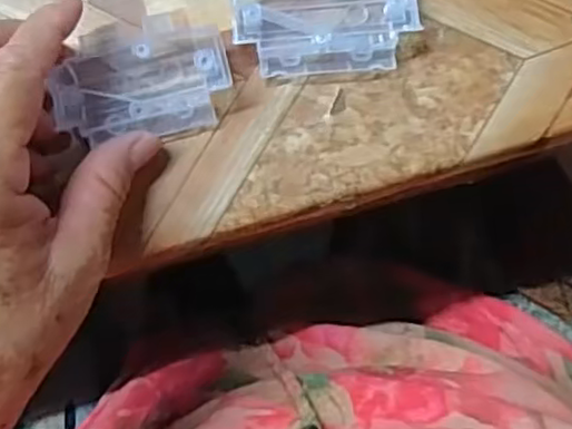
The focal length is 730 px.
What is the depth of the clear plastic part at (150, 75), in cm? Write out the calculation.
Opposite edges: (47, 91), (230, 69)
Real span ≈ 7.2 cm
Span in pixels = √((230 - 47)² + (91 - 69)²) = 184 px
Distance = focal length × real span / span in pixels = 730 × 7.2 / 184 = 28.6 cm
